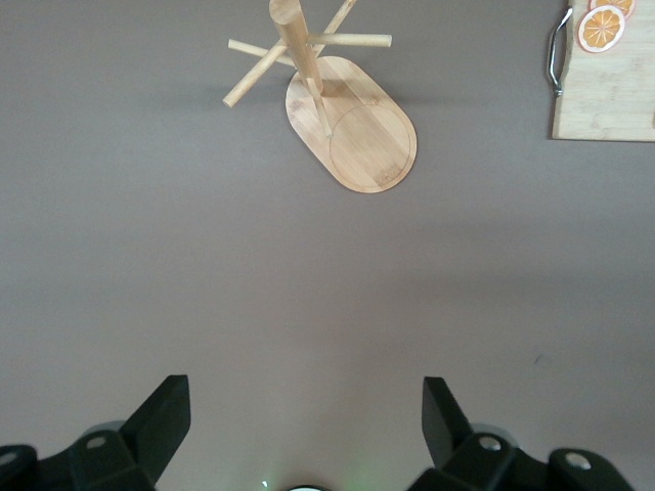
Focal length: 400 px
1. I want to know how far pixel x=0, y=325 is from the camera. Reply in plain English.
Roughly 66.9 cm from the viewpoint.
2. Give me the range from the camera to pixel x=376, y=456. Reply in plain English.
69.1 cm.
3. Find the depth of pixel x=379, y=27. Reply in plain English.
That's 56.5 cm.
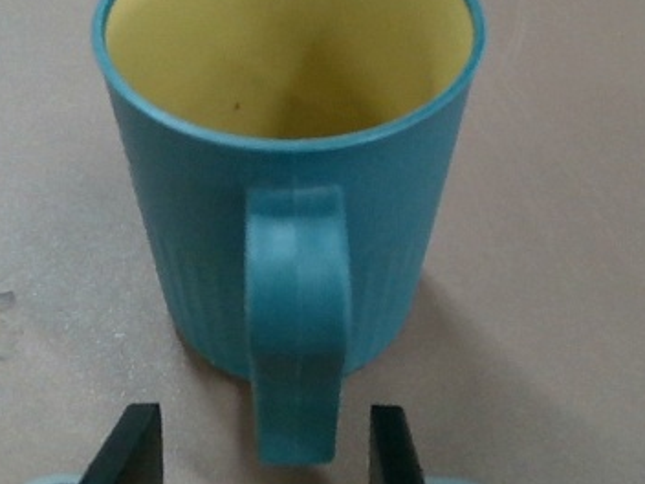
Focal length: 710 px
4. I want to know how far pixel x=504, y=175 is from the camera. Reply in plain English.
Roughly 25.4 cm from the viewpoint.
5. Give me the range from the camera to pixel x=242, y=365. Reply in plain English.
18.8 cm.
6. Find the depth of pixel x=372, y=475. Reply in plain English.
That's 15.4 cm.
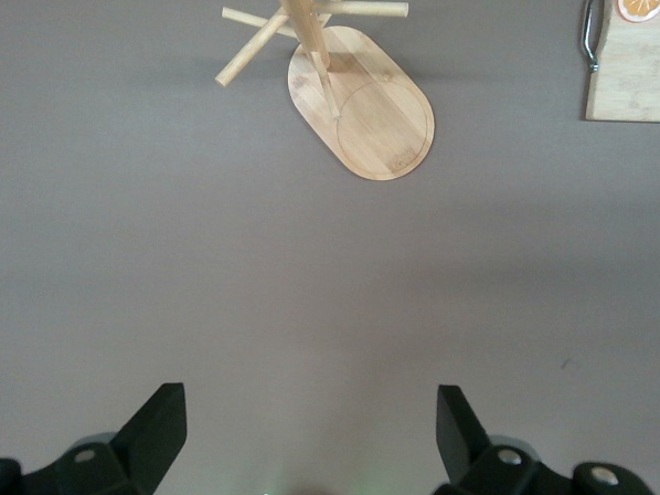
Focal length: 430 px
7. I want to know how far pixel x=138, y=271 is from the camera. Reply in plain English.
Roughly 63.5 cm from the viewpoint.
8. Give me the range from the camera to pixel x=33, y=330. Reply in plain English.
66.4 cm.
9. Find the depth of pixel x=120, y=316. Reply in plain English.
That's 65.1 cm.
